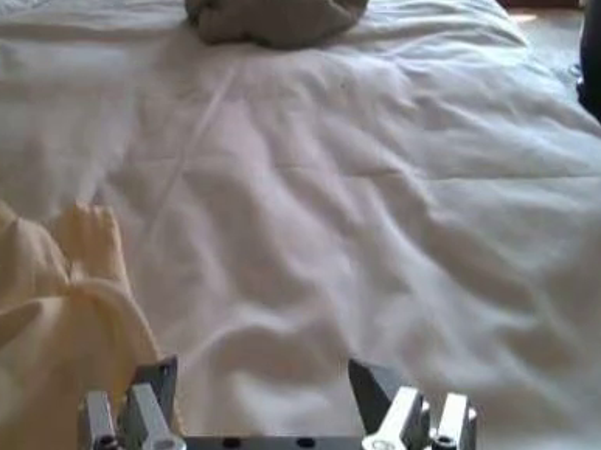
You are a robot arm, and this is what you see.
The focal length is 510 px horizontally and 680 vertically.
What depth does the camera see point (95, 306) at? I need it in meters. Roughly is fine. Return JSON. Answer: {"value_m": 0.27}
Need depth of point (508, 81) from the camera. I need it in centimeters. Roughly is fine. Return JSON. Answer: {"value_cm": 63}
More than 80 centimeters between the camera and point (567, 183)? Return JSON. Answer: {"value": false}
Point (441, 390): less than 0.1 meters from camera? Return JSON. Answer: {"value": false}
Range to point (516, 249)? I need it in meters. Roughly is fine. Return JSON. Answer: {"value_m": 0.38}
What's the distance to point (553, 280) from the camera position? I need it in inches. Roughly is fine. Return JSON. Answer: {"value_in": 14}
